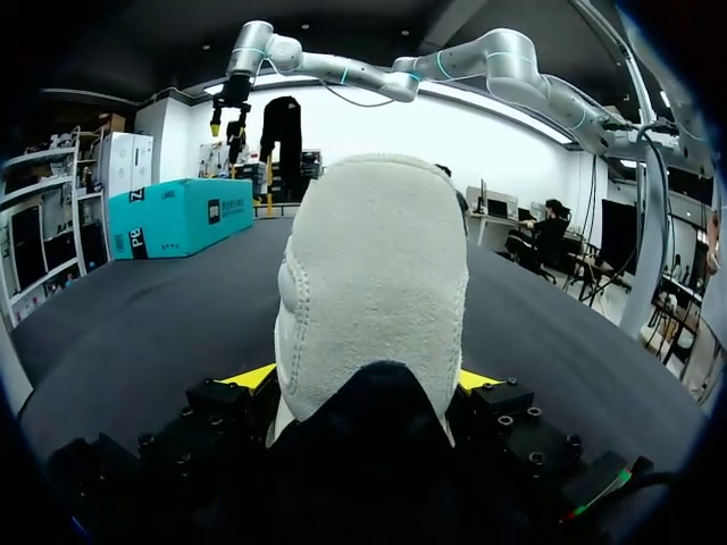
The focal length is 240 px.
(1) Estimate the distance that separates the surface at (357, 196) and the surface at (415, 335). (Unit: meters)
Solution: 0.04
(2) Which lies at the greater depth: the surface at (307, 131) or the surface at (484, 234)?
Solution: surface at (484, 234)
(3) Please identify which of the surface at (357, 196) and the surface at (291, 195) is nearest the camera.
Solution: surface at (357, 196)
